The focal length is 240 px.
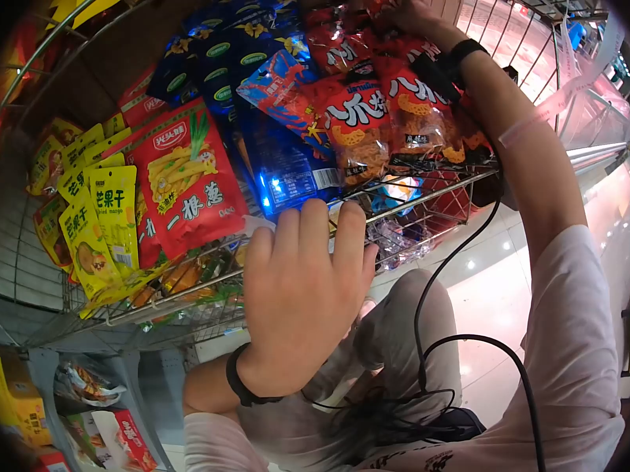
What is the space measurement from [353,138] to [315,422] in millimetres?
520

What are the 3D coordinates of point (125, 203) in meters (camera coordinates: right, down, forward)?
(-0.276, -0.047, 0.271)

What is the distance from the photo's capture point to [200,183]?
0.965 ft

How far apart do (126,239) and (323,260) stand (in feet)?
1.04

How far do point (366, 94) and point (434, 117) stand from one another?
8.5 cm

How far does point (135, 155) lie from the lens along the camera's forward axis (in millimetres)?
287

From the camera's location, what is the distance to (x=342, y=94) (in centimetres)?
25.6

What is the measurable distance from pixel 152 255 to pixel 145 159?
0.472 feet

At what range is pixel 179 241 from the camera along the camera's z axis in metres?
0.28

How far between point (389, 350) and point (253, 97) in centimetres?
48.0

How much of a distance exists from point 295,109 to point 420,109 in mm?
160

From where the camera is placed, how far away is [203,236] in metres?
0.30

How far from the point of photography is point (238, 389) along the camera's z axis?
0.598 feet

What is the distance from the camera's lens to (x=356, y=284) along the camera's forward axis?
0.545 ft

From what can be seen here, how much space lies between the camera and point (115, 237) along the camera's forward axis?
28.3cm

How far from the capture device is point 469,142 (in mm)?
228

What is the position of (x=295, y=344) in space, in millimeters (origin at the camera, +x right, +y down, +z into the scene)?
(-14, 78, 161)

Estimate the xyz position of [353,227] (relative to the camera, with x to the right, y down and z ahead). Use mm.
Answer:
(27, -6, 167)
